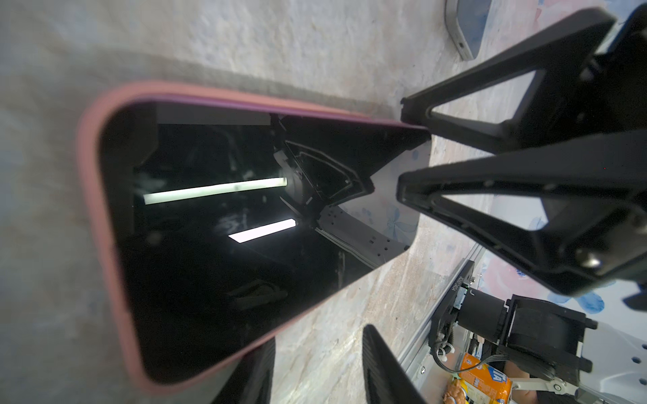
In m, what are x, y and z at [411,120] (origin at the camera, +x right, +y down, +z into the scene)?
(0.055, -0.047, 0.131)

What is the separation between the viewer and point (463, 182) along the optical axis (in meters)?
0.08

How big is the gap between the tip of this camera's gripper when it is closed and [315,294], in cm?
1.6

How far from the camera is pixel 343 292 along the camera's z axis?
133 mm

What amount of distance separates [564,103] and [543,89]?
0.01m

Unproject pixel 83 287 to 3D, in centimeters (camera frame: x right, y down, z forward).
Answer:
(-5.4, 1.7, 5.2)

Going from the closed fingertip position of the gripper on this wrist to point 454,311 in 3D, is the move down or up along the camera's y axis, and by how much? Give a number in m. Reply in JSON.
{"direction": "down", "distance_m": 0.105}

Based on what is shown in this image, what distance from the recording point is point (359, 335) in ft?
0.53

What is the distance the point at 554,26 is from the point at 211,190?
15.1 centimetres

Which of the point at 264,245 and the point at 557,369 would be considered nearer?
the point at 264,245

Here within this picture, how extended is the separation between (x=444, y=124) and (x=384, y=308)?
13.5 centimetres

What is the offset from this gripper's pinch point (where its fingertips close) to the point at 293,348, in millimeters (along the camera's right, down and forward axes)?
(-11, 14, 17)

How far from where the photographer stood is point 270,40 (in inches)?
2.79

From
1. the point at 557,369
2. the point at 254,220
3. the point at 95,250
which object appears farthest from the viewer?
the point at 557,369

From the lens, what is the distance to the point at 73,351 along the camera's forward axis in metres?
0.05

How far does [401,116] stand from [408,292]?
6.35 inches

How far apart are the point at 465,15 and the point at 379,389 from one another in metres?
0.22

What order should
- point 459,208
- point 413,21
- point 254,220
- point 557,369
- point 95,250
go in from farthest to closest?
point 557,369
point 413,21
point 459,208
point 254,220
point 95,250

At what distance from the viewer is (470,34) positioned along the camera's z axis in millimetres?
174

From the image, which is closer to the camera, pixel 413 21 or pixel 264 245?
pixel 264 245

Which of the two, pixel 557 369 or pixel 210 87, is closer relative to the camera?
pixel 210 87

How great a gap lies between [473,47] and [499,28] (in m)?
0.13

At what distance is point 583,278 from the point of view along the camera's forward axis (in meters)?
0.09

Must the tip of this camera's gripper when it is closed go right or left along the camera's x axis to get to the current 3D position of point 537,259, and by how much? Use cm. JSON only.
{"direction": "right", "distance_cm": 9.2}

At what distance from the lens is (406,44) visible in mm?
127

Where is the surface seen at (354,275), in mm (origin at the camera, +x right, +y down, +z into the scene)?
(19, 34, 120)

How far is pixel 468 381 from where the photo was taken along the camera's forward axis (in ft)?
1.97
